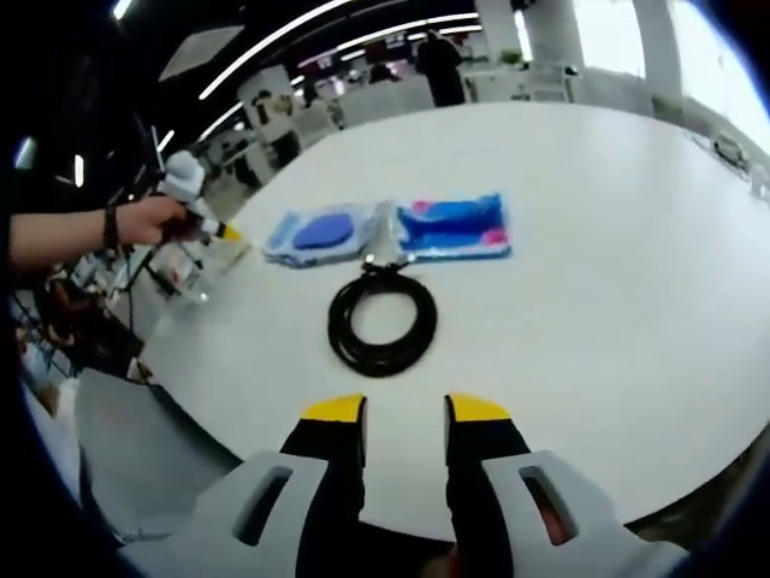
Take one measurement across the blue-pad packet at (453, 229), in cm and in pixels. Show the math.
Actual size ≈ 13.4 cm
Edge pixels: (394, 235), (508, 224)
Size in pixels = √((508 − 394)² + (235 − 224)²) = 115 px
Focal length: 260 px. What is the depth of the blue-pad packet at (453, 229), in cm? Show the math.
Distance = focal length × actual size ÷ size in pixels = 260 × 13.4 ÷ 115 = 30.3 cm
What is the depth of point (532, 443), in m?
0.13
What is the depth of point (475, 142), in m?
0.49
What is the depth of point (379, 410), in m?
0.18
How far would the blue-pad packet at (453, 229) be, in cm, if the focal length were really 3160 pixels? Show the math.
Distance = focal length × actual size ÷ size in pixels = 3160 × 13.4 ÷ 115 = 368.2 cm
